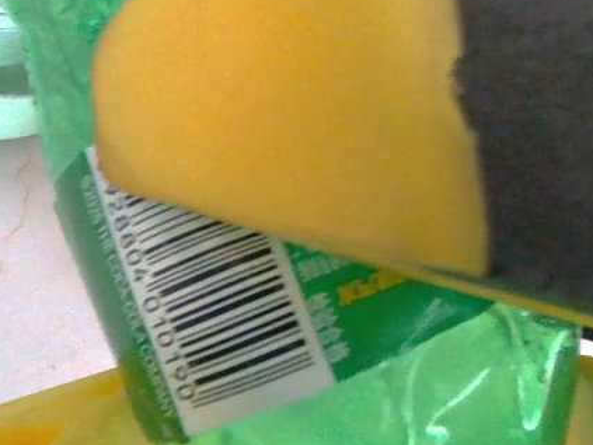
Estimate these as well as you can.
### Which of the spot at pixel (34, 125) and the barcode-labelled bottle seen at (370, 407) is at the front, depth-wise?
the barcode-labelled bottle seen at (370, 407)

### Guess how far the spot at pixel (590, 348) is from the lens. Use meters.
~0.445 m

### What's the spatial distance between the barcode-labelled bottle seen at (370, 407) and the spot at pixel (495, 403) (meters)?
~0.015 m

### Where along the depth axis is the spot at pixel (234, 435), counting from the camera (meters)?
~0.063 m

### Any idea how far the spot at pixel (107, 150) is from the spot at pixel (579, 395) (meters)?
~0.073 m

